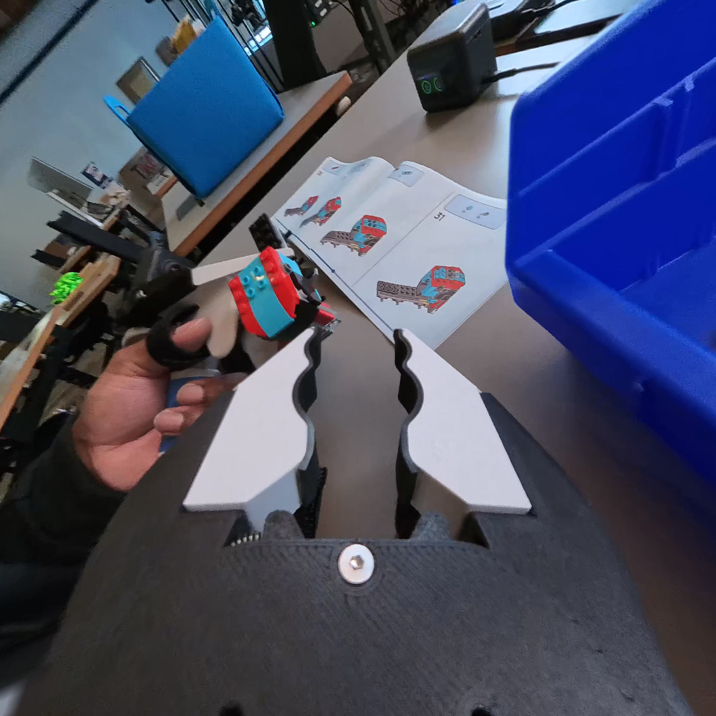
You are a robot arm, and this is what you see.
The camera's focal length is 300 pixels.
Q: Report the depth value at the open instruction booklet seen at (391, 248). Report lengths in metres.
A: 0.251 metres
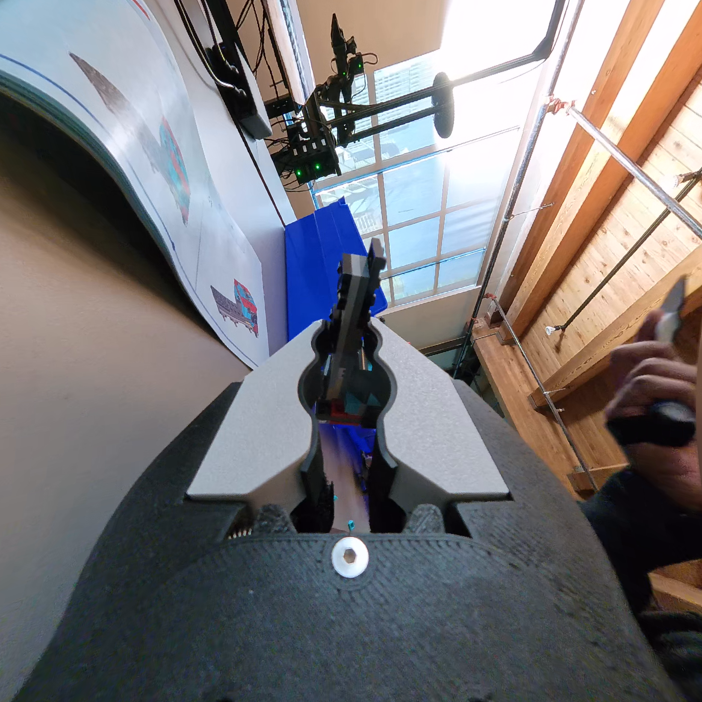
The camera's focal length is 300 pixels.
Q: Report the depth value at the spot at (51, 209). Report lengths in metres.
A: 0.089 metres
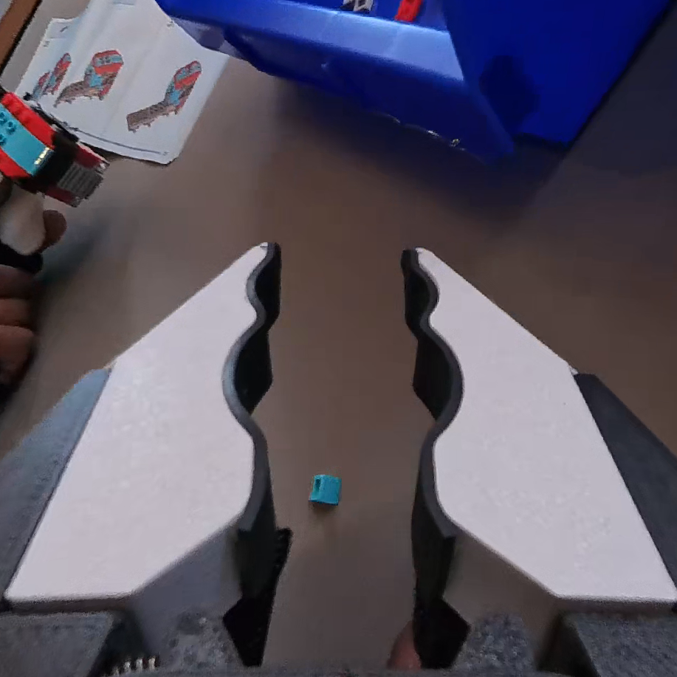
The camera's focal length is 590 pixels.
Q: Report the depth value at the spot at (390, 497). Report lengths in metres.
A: 0.171 metres
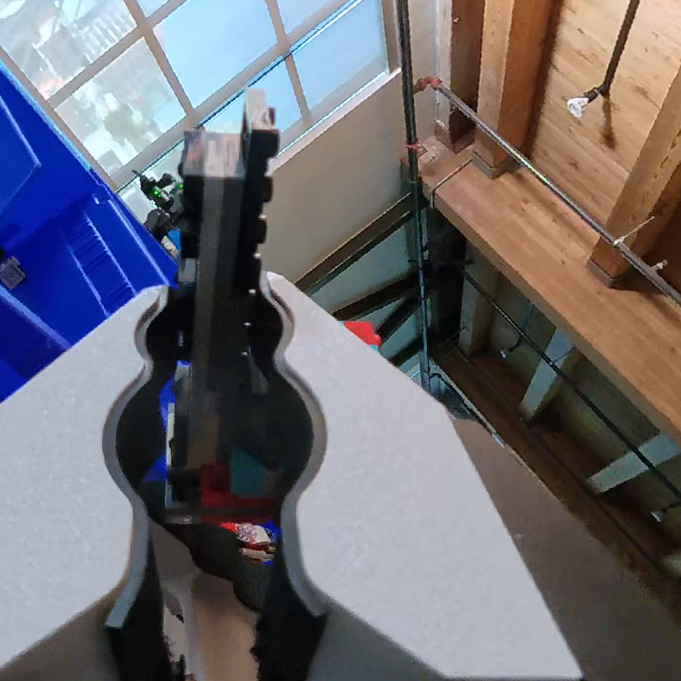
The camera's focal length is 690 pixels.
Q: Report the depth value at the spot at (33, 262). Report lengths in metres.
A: 0.559 metres
